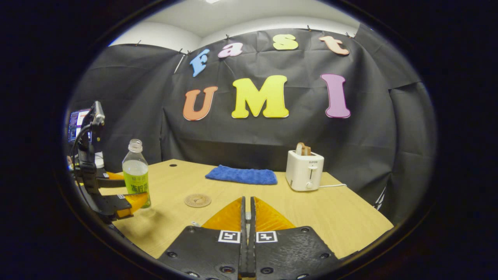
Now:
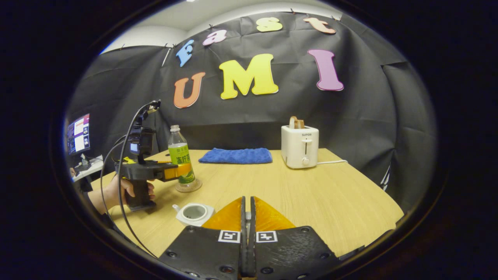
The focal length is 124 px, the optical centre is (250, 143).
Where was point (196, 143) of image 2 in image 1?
[203, 158]
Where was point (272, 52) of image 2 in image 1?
[286, 74]
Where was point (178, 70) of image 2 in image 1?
[191, 80]
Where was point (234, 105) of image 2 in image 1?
[244, 125]
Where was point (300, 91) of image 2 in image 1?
[309, 117]
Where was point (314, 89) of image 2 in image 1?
[322, 116]
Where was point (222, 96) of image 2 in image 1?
[233, 115]
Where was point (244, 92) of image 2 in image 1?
[255, 114]
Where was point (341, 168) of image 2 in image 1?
[340, 191]
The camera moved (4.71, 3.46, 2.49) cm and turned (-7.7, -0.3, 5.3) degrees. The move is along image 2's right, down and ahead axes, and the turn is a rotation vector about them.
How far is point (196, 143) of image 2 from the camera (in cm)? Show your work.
In image 1: (203, 158)
Lens distortion: small
With the camera's turn undone = (203, 158) rotated by (7.7, 0.3, -5.3) degrees = (205, 145)
Disparity in x = 205 - 196 = 9 px, too small to triangulate
Depth ~ 80.6 cm
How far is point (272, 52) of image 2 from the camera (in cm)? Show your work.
In image 1: (286, 74)
Lens distortion: too large to triangulate
Depth ~ 53.6 cm
